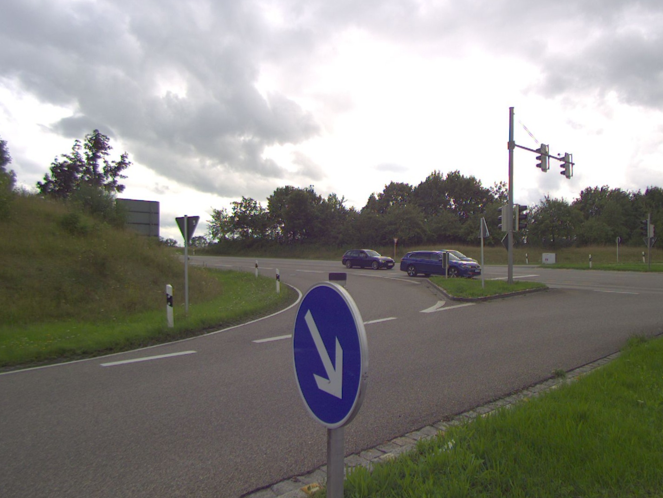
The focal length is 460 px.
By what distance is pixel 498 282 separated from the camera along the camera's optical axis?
1783cm

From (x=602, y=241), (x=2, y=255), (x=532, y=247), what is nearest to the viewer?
(x=2, y=255)

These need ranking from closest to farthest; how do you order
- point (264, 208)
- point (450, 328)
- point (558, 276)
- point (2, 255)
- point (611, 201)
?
point (450, 328), point (2, 255), point (558, 276), point (611, 201), point (264, 208)

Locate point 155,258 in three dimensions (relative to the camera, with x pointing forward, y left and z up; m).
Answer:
(19.56, 7.44, -0.42)

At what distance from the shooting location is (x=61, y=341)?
27.8ft

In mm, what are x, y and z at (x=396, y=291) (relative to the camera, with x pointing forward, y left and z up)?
(17672, -2534, -1608)

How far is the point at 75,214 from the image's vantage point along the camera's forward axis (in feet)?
57.8

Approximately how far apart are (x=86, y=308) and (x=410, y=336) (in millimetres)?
9170

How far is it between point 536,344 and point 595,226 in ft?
193

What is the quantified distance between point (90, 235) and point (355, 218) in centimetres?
5165

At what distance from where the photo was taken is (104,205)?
2409 cm

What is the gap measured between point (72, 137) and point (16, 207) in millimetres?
15184

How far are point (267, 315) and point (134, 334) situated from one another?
4066 millimetres

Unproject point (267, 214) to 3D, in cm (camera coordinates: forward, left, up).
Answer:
(8013, 1115, 568)

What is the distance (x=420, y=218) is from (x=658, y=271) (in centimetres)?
3869

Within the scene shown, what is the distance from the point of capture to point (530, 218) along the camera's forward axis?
185ft

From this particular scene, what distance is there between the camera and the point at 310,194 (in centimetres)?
7790

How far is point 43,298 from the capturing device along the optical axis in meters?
12.1

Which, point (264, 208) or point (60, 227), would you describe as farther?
point (264, 208)

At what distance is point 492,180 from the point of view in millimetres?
75296

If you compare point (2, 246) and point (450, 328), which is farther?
point (2, 246)

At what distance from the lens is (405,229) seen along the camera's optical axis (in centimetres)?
6240
